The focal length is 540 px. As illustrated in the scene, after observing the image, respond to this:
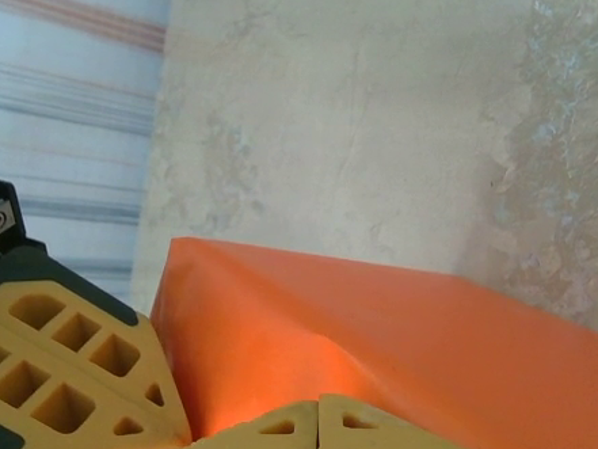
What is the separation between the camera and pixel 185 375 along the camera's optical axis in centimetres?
14.6

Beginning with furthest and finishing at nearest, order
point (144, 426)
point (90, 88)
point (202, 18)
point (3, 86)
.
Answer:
point (90, 88)
point (3, 86)
point (202, 18)
point (144, 426)

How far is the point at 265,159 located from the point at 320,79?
0.08 metres

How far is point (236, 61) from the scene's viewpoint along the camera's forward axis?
478 mm

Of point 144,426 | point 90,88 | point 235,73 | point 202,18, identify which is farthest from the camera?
point 90,88

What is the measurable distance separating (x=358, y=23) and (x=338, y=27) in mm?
21

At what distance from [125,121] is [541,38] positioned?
54.7 cm

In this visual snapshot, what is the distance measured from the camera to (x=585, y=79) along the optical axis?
21.7cm

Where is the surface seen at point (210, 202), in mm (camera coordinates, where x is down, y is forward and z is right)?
(-20, 498, -81)

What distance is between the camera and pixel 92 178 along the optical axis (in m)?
0.67

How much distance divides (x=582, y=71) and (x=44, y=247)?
221 millimetres

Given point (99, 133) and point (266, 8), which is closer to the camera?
point (266, 8)

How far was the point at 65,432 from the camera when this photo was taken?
0.424 ft

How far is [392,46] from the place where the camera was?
0.31m

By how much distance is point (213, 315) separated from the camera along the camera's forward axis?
5.69 inches

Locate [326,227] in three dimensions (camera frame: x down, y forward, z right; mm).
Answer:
(2, 351, 18)

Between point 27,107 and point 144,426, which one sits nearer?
point 144,426

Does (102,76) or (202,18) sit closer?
(202,18)

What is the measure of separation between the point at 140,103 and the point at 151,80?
3.2 cm

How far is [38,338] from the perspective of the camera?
0.437 ft

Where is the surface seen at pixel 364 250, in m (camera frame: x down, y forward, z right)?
(0.016, 0.319, 0.039)

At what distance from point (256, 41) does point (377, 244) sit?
231 millimetres

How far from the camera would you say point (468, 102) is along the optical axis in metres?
0.27
